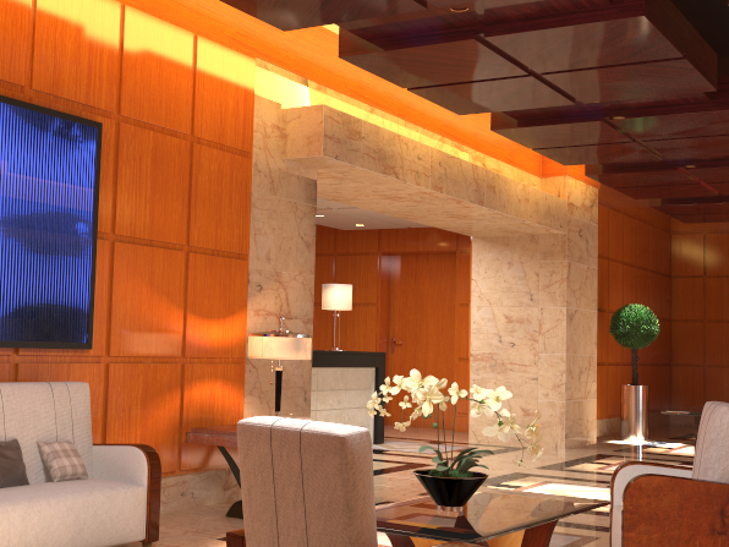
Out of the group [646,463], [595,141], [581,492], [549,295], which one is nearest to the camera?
[646,463]

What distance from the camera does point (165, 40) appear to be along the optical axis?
296 inches

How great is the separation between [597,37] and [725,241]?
13.6 metres

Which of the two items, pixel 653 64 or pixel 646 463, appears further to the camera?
pixel 653 64

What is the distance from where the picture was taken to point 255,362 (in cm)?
853

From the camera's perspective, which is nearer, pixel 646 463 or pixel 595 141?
pixel 646 463

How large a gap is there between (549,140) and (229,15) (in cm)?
388

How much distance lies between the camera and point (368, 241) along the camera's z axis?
671 inches

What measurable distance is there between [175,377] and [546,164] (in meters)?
8.01

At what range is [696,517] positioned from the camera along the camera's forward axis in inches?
222

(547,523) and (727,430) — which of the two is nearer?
(547,523)

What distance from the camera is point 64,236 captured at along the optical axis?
6.54 meters

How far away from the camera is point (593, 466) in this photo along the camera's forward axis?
39.2 ft

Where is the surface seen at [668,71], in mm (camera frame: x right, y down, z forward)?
(2214, -1479, 8122)

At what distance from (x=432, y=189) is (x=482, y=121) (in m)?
2.33

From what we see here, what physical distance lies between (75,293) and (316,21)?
2317 mm

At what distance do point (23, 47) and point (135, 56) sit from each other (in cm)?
103

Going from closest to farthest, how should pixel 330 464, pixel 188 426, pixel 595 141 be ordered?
pixel 330 464 < pixel 188 426 < pixel 595 141

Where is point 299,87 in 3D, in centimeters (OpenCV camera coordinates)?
(-56, -158, 915)

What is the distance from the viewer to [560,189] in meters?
14.3

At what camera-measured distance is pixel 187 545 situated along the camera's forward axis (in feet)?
20.9

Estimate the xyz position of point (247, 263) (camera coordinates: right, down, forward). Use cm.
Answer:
(-91, -8, 837)

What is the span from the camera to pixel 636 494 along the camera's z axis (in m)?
5.67
